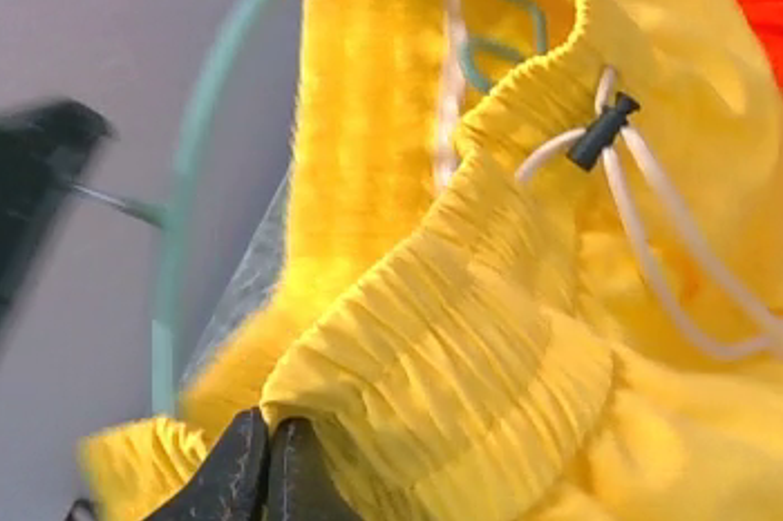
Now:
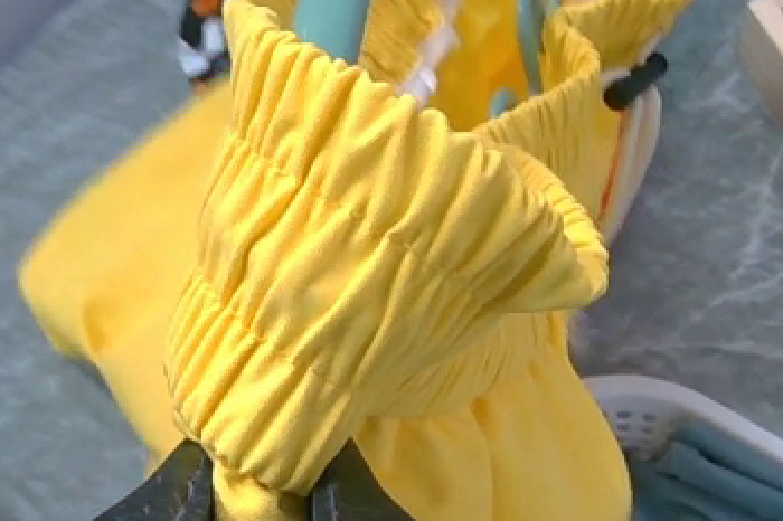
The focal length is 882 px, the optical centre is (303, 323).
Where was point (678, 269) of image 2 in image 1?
out of view
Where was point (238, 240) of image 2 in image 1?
moved
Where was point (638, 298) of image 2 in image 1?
out of view
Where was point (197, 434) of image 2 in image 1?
moved
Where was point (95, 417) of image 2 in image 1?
out of view
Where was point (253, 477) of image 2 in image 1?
moved
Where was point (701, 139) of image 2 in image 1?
out of view
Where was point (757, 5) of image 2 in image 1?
out of view
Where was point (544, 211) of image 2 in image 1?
moved
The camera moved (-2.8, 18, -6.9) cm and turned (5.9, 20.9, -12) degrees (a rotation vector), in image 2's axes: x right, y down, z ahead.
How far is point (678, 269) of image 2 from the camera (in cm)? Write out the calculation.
In image 1: out of view, so can't triangulate
Estimated depth ≈ 53.8 cm
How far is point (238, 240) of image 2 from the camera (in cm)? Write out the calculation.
In image 1: it moved, so can't triangulate
Estimated depth ≈ 10.9 cm
